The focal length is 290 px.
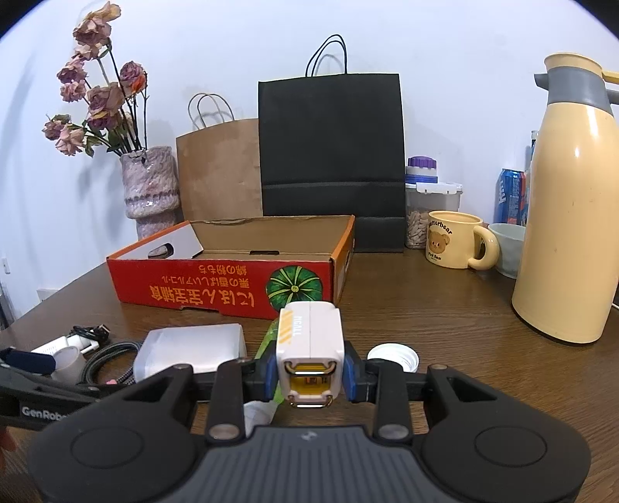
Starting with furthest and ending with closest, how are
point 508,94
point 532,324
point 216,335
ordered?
1. point 508,94
2. point 532,324
3. point 216,335

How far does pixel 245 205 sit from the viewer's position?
1.823ft

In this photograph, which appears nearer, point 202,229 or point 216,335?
point 216,335

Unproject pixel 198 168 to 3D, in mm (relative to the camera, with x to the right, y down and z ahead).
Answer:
(-243, -239, 557)

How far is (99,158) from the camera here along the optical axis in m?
0.624

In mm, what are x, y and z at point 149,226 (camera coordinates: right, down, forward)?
(-361, -118, 563)

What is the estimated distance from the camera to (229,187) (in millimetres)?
548

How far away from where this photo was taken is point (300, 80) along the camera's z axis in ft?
1.388

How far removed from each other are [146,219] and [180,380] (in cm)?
59.9

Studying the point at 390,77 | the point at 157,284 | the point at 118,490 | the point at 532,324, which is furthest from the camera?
the point at 390,77

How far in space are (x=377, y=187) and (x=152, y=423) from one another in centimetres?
48.7

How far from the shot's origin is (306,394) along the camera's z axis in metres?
0.131

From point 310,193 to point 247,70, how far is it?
345mm

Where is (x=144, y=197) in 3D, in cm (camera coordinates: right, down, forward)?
(-35.5, -17.4, 52.3)

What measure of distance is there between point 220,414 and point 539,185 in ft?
1.112

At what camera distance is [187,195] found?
0.588 metres

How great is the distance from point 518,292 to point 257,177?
49.3 cm

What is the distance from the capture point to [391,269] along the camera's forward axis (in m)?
0.438

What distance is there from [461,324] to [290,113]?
0.430 meters

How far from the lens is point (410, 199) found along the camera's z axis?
48.3 centimetres

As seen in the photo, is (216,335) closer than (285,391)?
No

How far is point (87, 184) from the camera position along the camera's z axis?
0.659 m

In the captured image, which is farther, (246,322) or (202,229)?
(202,229)
